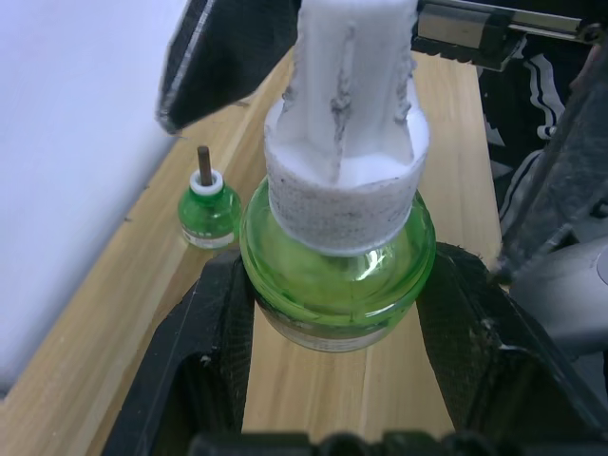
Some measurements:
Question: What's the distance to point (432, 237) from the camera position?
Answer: roughly 7.9 centimetres

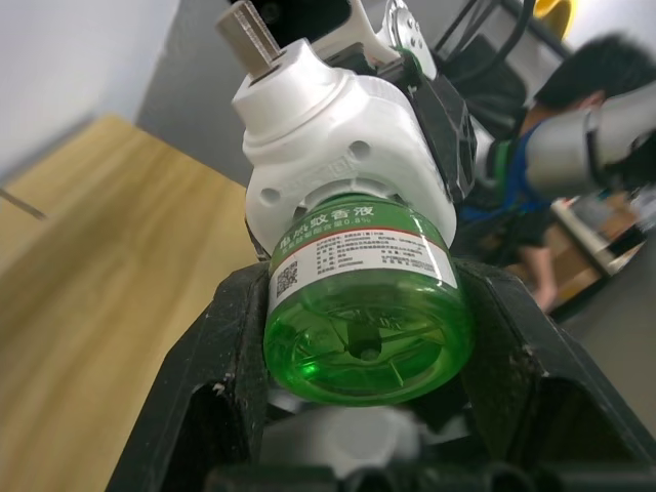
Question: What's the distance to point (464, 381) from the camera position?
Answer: roughly 8.2 centimetres

